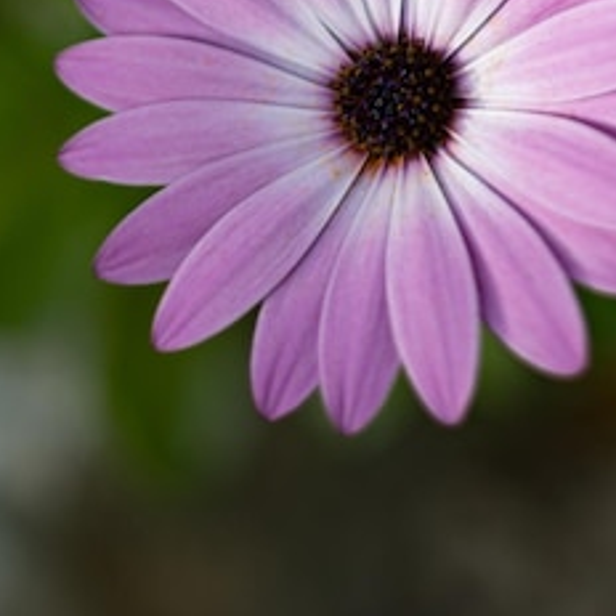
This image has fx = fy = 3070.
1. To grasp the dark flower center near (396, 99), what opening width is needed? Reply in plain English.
roughly 1.2 cm
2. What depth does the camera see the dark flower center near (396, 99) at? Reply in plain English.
Roughly 28.9 cm.
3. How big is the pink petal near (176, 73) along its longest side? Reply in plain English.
Approximately 2.5 cm.
